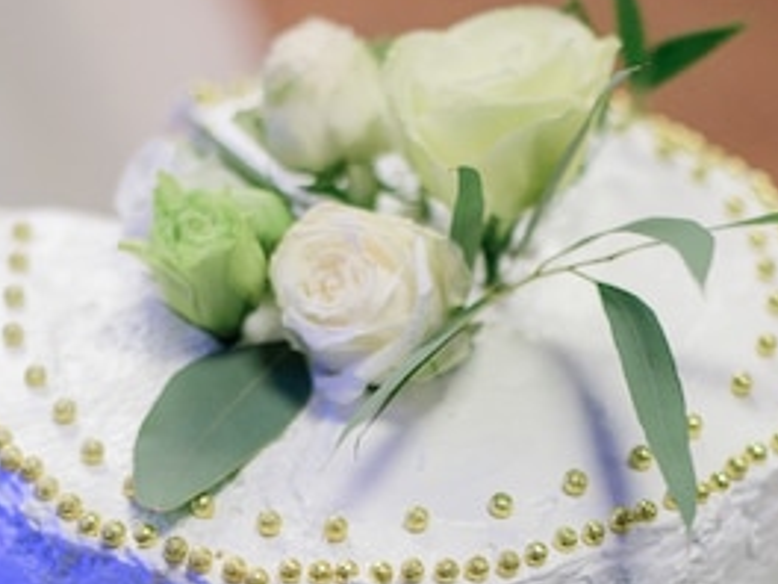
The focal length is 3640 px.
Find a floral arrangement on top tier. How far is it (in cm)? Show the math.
Pixel: (396, 228)
Opposite edges: (137, 440), (738, 28)
Apparent size = √((738 - 137)² + (440 - 28)²) = 729 px
Actual size ≈ 18.6 cm
Distance = focal length × actual size / apparent size = 3640 × 18.6 / 729 = 92.9 cm
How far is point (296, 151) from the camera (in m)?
0.96
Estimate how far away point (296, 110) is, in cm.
95.3
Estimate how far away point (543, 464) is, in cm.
91.5
